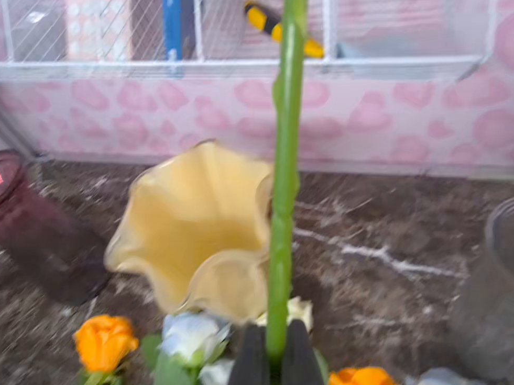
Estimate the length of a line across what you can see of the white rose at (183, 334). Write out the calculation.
Real span ≈ 6.8 cm
Opposite edges: (163, 326), (218, 348)
Apparent span = √((218 − 163)² + (348 − 326)²) = 59 px
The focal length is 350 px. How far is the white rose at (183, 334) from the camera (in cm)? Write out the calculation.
Distance from the camera = focal length × real span ÷ apparent span = 350 × 6.8 ÷ 59 = 40.3 cm
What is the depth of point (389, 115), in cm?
52.3
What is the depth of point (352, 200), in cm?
53.2
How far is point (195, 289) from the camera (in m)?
0.25
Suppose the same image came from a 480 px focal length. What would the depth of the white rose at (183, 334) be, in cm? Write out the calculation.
Distance from the camera = focal length × real span ÷ apparent span = 480 × 6.8 ÷ 59 = 55.3 cm
